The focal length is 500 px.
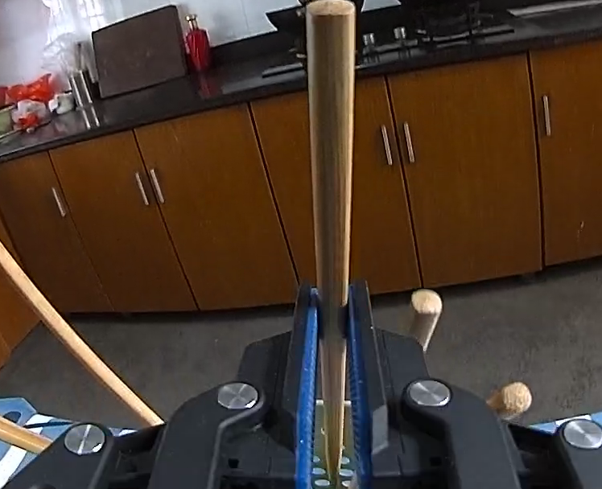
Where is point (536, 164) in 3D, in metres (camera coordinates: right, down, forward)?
(0.662, -0.212, 1.277)

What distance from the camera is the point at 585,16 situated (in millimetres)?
1199

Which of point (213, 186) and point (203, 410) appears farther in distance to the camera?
point (213, 186)

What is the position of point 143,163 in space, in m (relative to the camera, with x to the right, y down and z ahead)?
(-0.501, -0.245, 1.507)

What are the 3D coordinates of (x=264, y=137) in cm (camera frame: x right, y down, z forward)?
(-10.5, -30.1, 138.8)

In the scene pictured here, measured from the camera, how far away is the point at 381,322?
1.544 meters

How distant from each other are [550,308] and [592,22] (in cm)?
85.0

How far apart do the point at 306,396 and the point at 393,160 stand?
131.6 centimetres

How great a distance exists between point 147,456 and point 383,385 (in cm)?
4.4

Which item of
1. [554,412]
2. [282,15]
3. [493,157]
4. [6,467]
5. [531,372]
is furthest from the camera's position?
[282,15]

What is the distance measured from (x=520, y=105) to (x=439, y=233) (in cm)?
44.9

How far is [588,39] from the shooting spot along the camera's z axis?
3.511ft

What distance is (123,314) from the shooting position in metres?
1.958

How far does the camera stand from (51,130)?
1.699 m

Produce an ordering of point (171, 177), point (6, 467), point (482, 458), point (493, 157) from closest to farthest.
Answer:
point (482, 458), point (6, 467), point (493, 157), point (171, 177)

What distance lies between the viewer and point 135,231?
64.77 inches

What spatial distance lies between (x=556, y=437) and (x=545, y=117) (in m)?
1.344

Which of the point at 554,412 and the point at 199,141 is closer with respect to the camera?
the point at 554,412

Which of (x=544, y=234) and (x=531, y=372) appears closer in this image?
(x=531, y=372)

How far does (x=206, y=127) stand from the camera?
1.403 metres

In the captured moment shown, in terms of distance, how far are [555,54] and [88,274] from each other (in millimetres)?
1761

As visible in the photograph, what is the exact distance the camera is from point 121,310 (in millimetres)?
1864

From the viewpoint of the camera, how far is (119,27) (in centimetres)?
183.7
